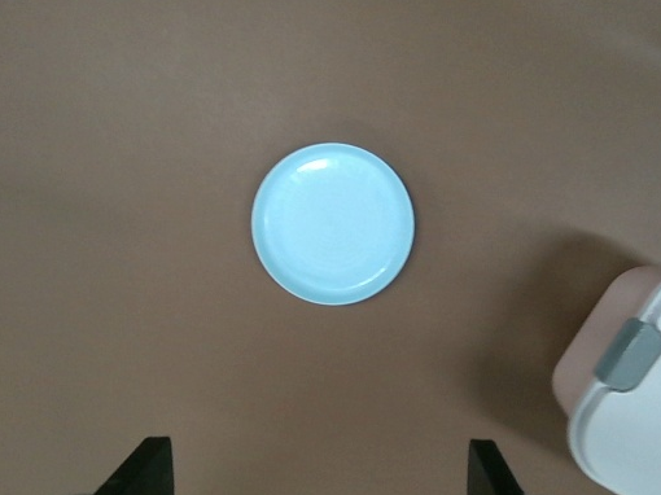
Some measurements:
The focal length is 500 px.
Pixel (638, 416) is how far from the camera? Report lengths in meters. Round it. around 0.43 meters
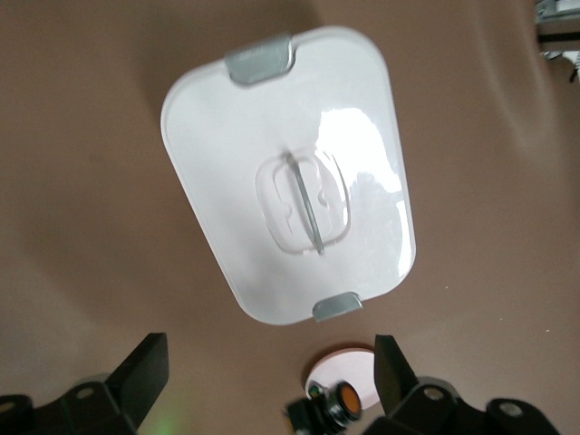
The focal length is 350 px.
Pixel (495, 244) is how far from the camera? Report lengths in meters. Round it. around 0.63 meters
